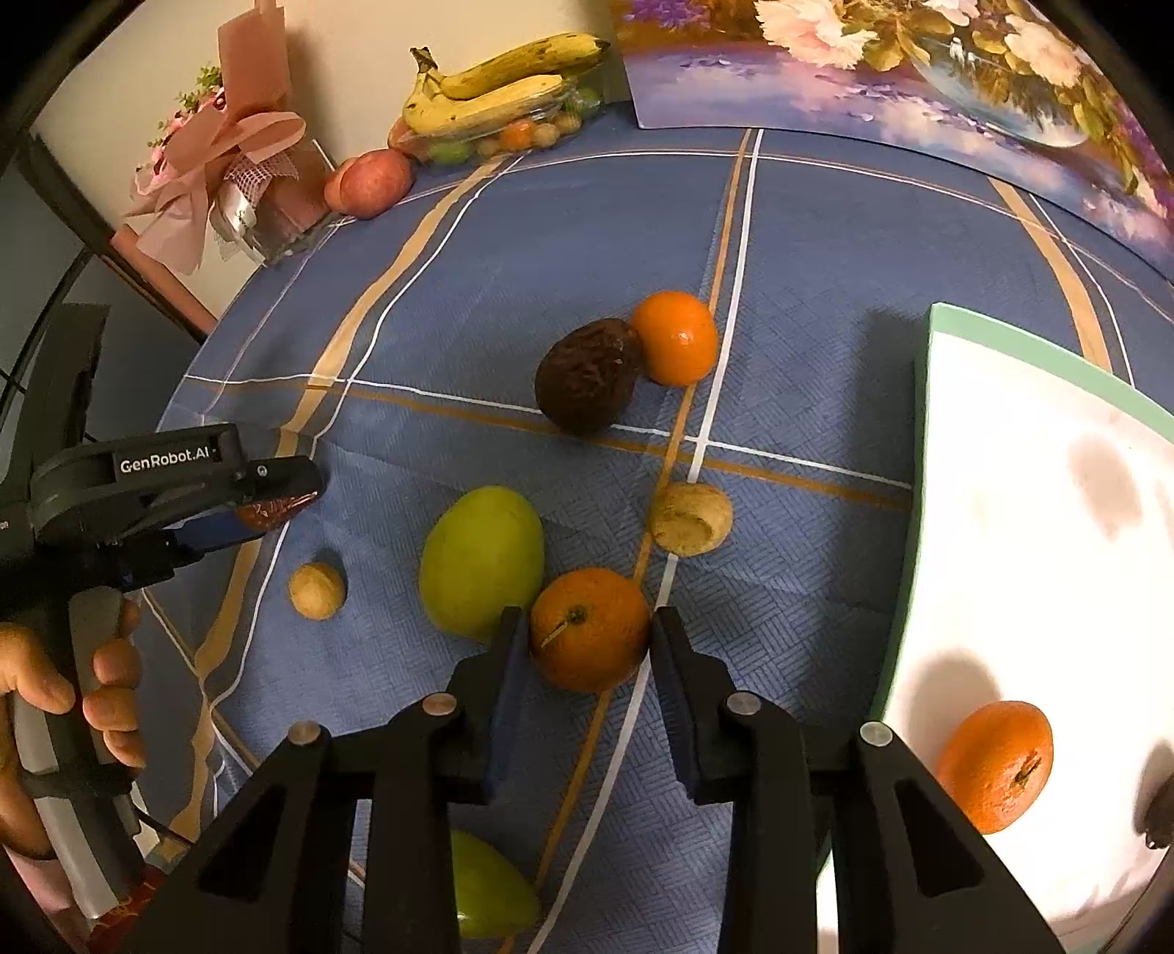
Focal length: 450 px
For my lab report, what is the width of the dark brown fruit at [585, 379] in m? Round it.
0.03 meters.
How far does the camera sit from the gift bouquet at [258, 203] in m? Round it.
0.29 meters.
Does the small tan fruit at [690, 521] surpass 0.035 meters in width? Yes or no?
No.
